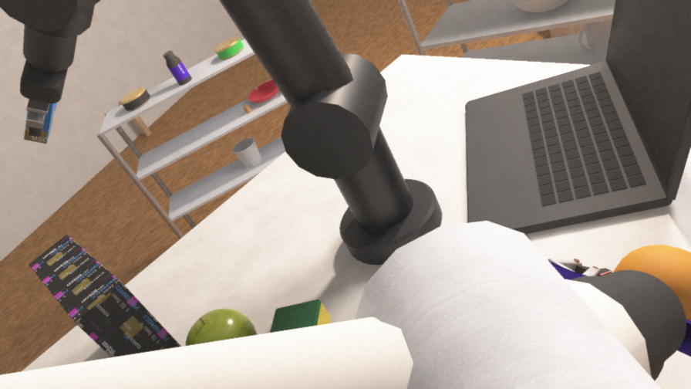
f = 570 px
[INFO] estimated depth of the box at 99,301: 60.5 cm
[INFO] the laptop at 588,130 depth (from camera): 73.2 cm
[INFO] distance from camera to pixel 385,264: 27.2 cm
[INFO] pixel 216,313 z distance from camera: 66.0 cm
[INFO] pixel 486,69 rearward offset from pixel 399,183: 29.6 cm
